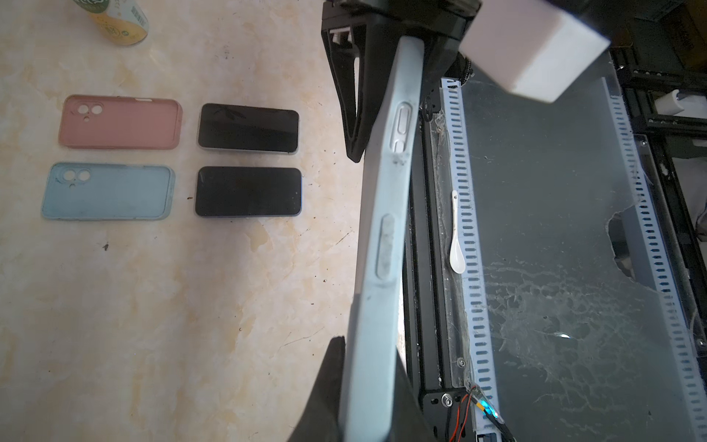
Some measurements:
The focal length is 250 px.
Query: Which way, closer to the camera or farther from it, must the bare phone be carried to arrive at the pale-blue phone case near <382, 237>?
Result: closer
Query: Compared with the bare phone, is the pale-blue phone case near <382, 237> further right or left in the photo?
Result: right
Query: In this gripper camera view, is the bare phone too wide to fit between fingers that open to 6 in? (Y/N)
Result: N
Query: Picture-wise, does getting the pale-blue phone case near <382, 237> to the bare phone require moving it down or up?
Result: up
